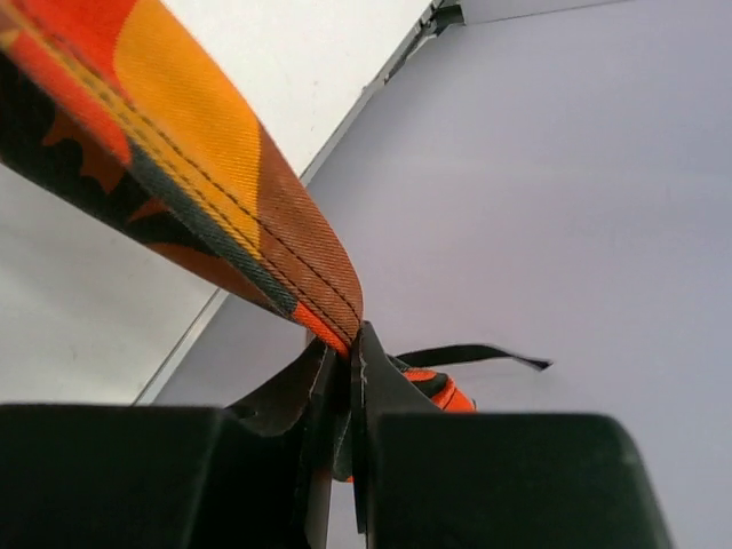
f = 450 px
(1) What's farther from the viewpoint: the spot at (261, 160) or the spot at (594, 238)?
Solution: spot at (594, 238)
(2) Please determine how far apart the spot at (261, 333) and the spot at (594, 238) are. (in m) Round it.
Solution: 0.24
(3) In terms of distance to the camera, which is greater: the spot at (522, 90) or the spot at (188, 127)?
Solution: spot at (522, 90)
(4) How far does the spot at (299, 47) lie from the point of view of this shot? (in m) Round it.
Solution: 0.33
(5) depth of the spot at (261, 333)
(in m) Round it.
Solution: 0.33
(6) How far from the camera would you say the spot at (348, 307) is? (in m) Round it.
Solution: 0.11
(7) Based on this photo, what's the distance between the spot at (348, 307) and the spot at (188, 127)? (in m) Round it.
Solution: 0.06
